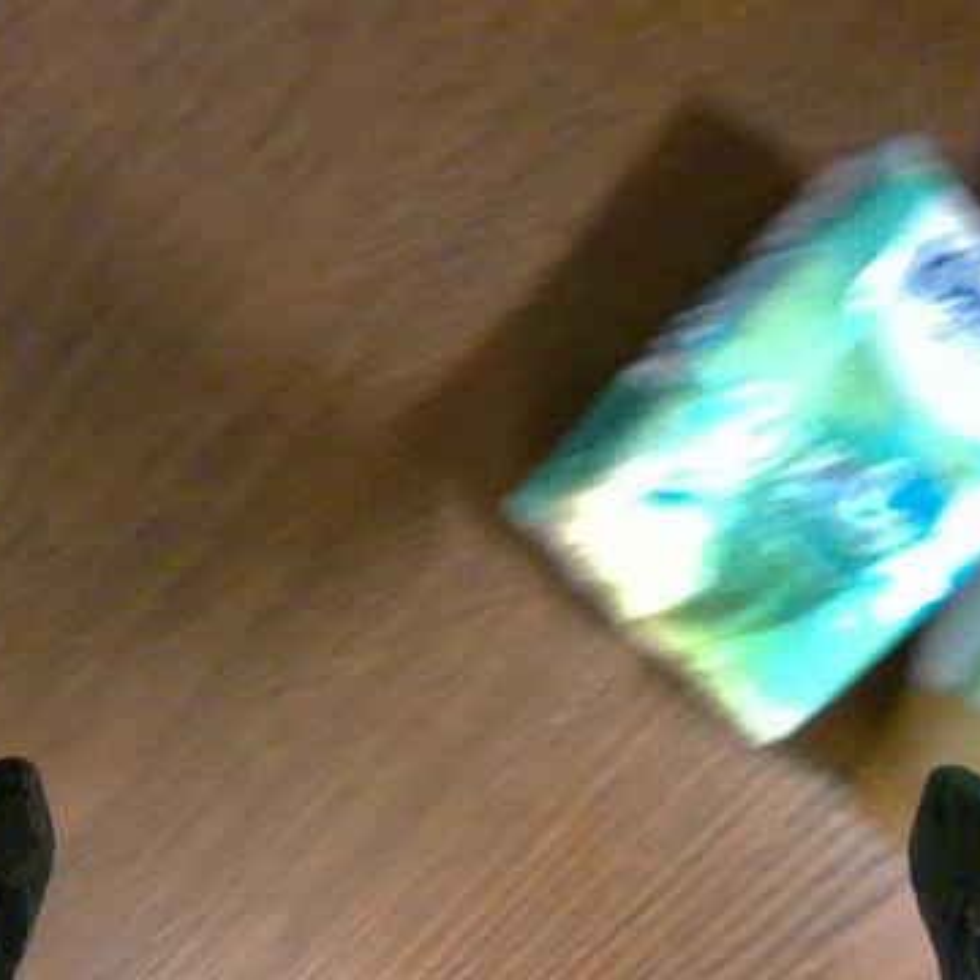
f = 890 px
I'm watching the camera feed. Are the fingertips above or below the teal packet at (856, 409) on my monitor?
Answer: In the shot, the fingertips are below the teal packet at (856, 409).
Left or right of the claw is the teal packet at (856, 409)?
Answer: The teal packet at (856, 409)? right.
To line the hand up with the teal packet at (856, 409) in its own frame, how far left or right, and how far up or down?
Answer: It's 5.0 centimetres right and 3.2 centimetres up in the gripper's frame.
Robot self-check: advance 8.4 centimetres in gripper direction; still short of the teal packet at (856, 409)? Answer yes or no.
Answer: No.
